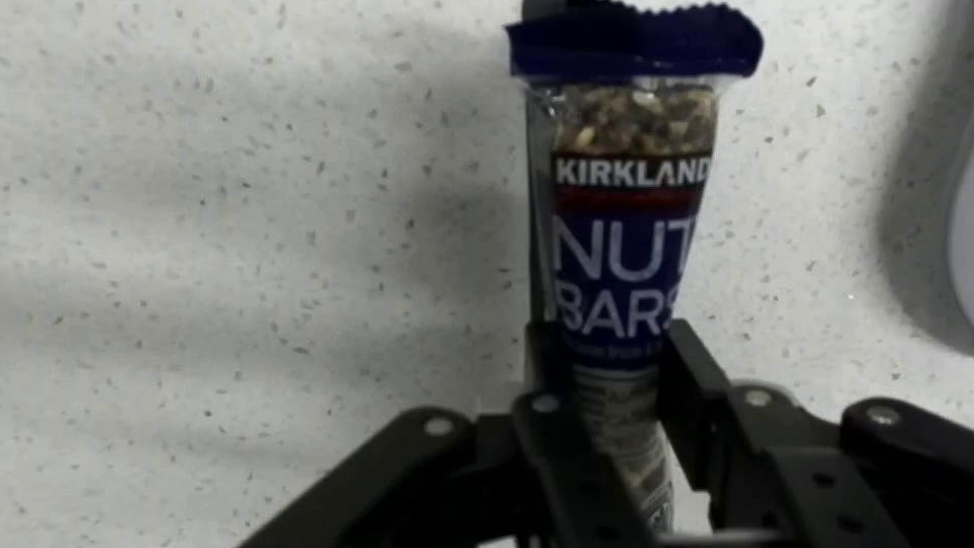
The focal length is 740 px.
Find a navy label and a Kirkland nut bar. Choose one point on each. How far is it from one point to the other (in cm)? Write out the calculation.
Navy label: pixel (628, 198), depth ~ 13.2 cm
Kirkland nut bar: pixel (624, 68), depth ~ 12.3 cm
Offset in the image plane ~ 2.1 cm
Depth offset = 13.2 - 12.3 = 0.9 cm
Straight-line distance = sqrt(offset in the image plane**2 + depth offset**2) = sqrt(2.1**2 + 0.9**2) = 2.3 cm
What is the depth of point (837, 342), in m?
0.21
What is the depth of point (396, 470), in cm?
10.8
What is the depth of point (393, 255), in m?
0.20
